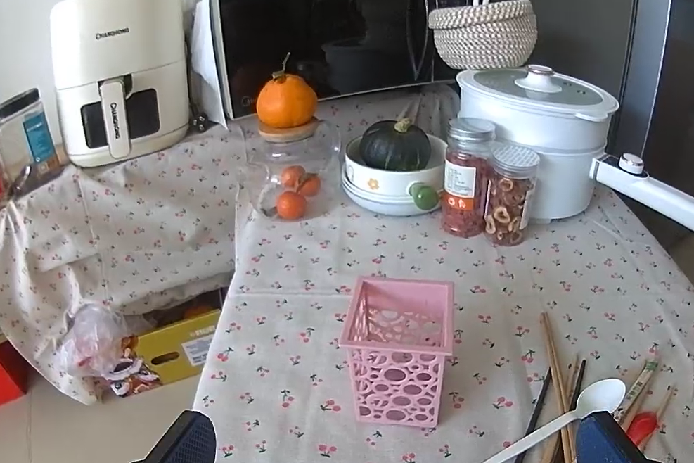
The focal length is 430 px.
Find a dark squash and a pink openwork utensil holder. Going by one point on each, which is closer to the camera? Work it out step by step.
Dark squash: at (389, 145), depth ≈ 56.6 cm
Pink openwork utensil holder: at (405, 376), depth ≈ 31.2 cm
Compare the depths: 31.2 < 56.6
Closer to the camera: pink openwork utensil holder
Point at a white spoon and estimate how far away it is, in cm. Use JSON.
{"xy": [600, 395], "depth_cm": 35.7}
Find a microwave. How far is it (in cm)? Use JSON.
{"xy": [347, 15], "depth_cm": 58.9}
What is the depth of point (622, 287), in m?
0.493
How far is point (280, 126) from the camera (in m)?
0.524
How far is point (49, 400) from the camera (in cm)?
68.1
